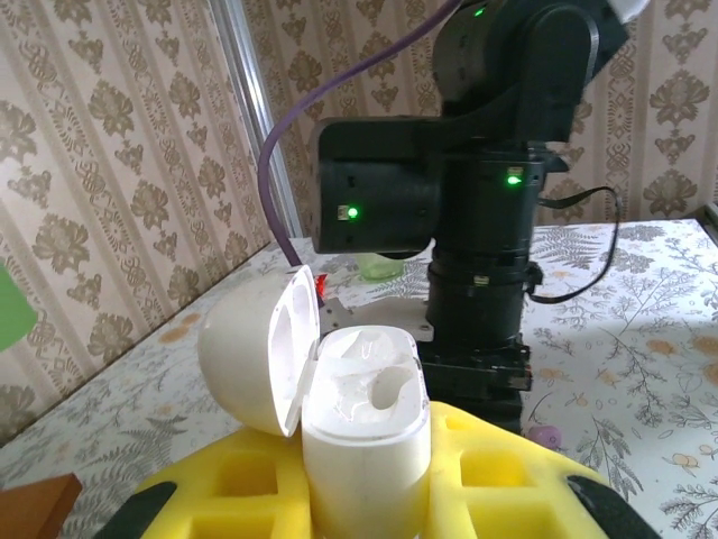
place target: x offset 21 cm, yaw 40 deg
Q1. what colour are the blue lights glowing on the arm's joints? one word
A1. Green

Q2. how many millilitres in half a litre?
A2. 500 millilitres

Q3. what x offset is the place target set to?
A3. The x offset is set to 21 cm.

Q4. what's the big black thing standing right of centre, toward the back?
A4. It's a robot arm standing on the table.

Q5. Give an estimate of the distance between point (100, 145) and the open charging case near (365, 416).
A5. 636 millimetres

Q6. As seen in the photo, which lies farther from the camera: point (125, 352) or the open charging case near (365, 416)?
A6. point (125, 352)

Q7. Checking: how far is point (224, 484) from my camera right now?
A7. 67 millimetres

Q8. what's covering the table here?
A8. a pale covering with a plant print

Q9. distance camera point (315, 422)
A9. 63 millimetres

